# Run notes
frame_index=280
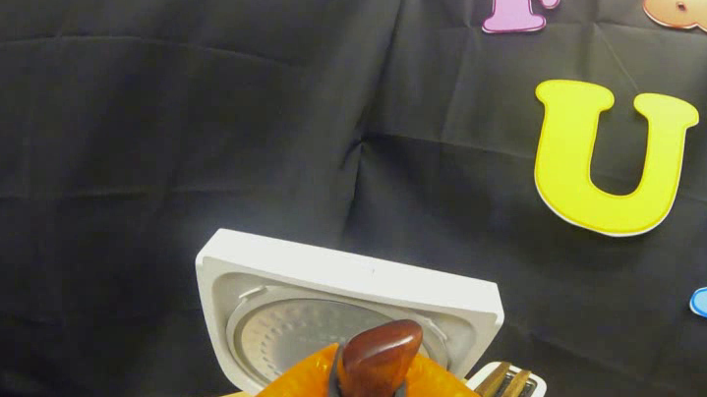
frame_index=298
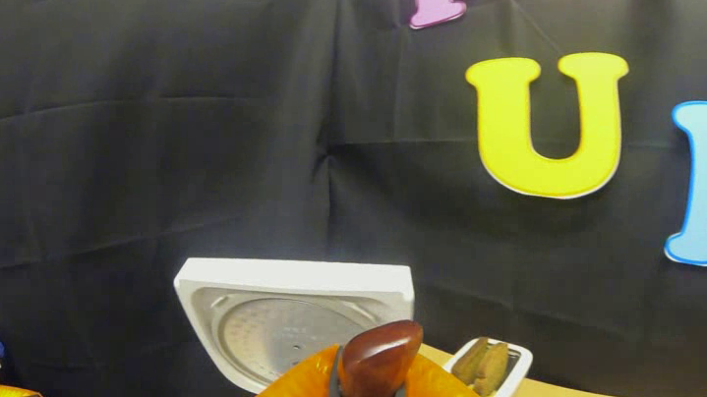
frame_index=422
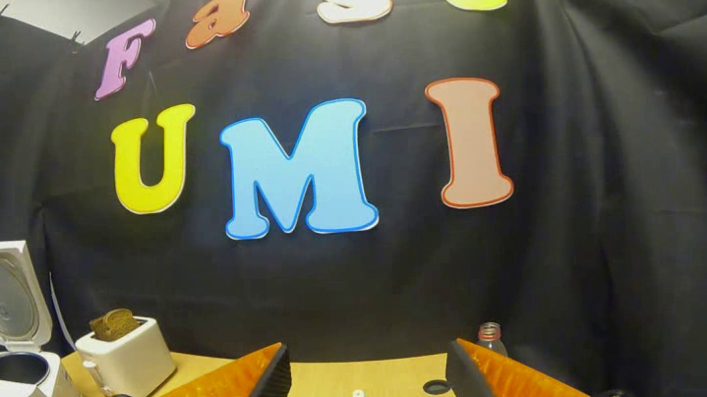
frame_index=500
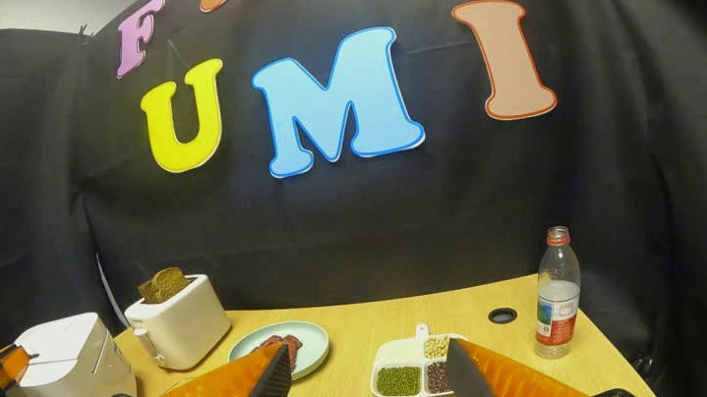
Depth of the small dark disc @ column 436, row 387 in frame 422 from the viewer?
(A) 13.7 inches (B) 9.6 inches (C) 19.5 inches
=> C
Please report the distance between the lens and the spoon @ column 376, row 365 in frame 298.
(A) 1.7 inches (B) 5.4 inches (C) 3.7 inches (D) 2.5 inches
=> C
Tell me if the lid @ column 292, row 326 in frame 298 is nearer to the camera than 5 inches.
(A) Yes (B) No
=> B
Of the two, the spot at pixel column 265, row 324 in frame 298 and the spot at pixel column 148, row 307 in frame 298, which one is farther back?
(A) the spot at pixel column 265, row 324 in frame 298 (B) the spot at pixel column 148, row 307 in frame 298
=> B
